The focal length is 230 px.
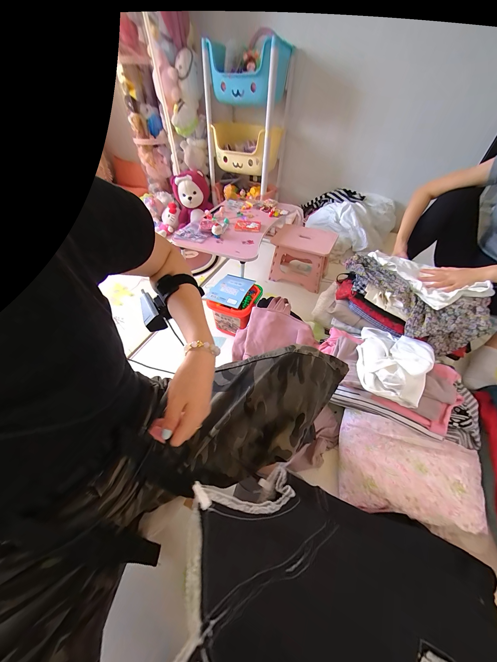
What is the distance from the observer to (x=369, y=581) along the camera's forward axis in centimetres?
38.6

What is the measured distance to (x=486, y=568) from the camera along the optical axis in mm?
472

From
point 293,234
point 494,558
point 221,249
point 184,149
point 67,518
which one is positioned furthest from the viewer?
point 184,149

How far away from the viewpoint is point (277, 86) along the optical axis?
3.977 ft

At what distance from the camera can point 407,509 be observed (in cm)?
50.6

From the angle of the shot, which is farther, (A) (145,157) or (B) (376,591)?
(A) (145,157)

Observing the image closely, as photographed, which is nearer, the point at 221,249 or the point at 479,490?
the point at 479,490

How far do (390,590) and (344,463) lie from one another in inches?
8.88

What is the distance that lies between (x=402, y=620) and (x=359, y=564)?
10.2 cm

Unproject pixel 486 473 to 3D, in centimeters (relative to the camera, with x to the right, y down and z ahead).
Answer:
(58.7, 35.3, 55.7)

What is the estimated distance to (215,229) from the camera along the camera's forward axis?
94.8cm

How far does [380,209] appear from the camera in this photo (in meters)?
1.278

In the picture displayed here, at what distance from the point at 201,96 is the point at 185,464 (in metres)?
1.775

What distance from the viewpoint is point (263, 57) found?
1.112 meters

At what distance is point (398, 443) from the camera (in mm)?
580

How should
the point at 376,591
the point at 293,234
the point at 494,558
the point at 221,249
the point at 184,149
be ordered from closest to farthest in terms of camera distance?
the point at 376,591 → the point at 494,558 → the point at 221,249 → the point at 293,234 → the point at 184,149

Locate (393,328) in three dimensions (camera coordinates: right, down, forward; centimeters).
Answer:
(49.2, -0.7, 76.8)

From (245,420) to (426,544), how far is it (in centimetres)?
44.4

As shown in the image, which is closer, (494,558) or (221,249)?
(494,558)

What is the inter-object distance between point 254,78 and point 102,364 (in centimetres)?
157.9

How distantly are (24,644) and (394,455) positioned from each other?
0.692m

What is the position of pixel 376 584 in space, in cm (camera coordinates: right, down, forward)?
(22.1, 43.6, 38.8)

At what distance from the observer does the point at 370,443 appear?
1.965ft
